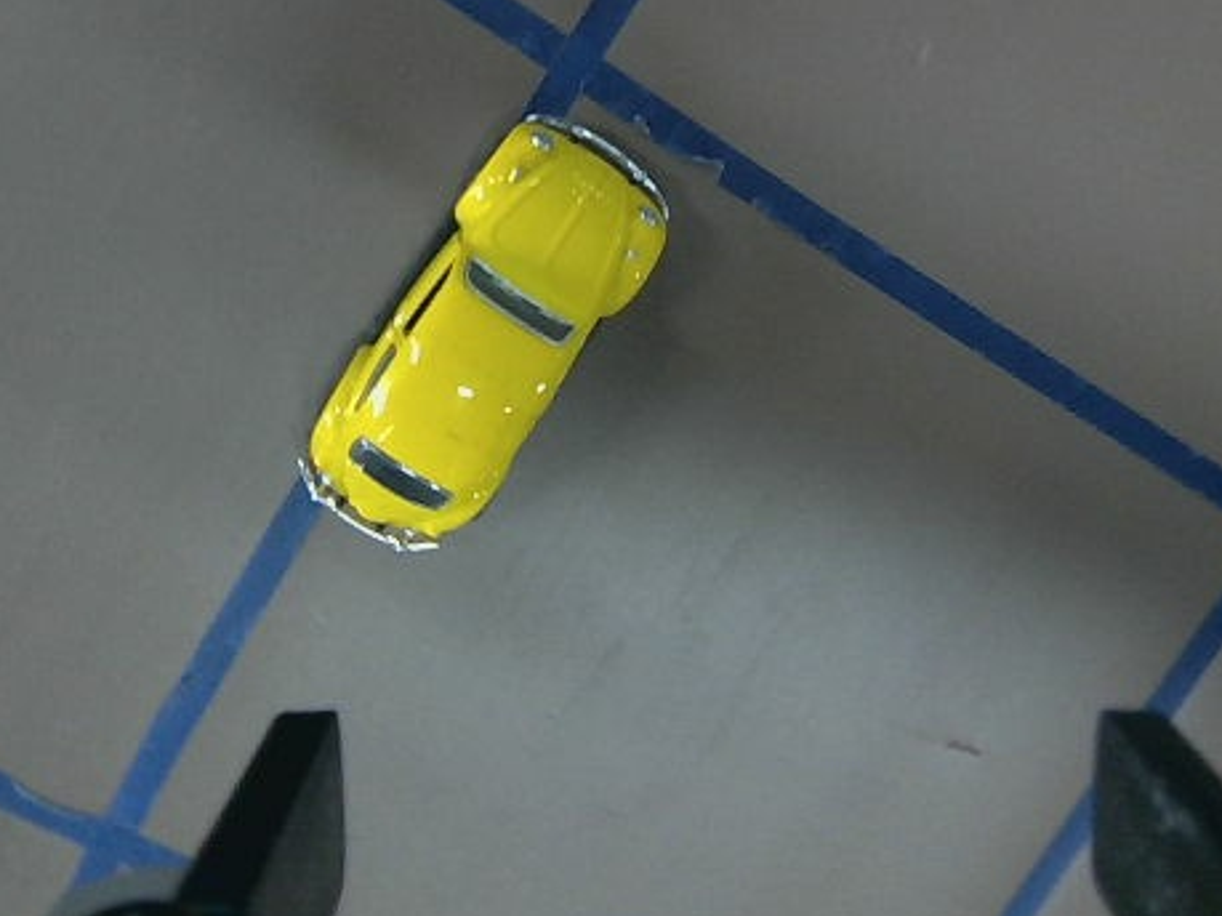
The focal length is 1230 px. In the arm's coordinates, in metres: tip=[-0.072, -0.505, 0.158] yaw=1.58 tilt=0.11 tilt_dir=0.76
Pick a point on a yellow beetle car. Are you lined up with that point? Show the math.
Yellow beetle car: pixel (557, 240)
Where the gripper would land: (615, 404)
Offset right in the picture ≈ -0.015 m
Offset up in the picture ≈ 0.048 m
Picture right, in the arm's axes = (cos(yaw), sin(yaw)) = (cos(1.58), sin(1.58)) = (-0.009, 1.000)
Picture up, in the arm's axes = (-sin(yaw), cos(yaw)) = (-1.000, -0.009)
Move = offset right × picture right + offset up × picture up = -0.015 × (-0.009, 1.000) + 0.048 × (-1.000, -0.009) = (-0.048, -0.015) m
New position = tip + move = (-0.072, -0.505) + (-0.048, -0.015) = (-0.120, -0.520) m
Length of the move = √((-0.048)² + (-0.015)²) = 0.050 m
Lined up (within 0.02 m)? 0.050 ≥ 0.02, so no
